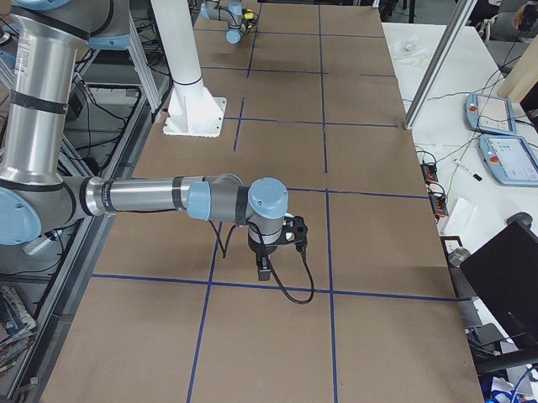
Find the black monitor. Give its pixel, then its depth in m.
(505, 270), 0.821 m
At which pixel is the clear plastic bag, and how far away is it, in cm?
(410, 52), 195.2 cm
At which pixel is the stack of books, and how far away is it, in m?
(18, 326), 1.525 m
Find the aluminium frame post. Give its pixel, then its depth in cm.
(461, 15), 101.6 cm
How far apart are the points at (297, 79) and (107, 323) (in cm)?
141.6
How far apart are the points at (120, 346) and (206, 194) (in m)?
0.639
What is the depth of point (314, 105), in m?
1.550
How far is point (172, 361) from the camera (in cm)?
89.3
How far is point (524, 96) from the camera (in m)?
1.697
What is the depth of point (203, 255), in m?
1.081
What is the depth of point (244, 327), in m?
0.946
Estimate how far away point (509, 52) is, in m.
2.594
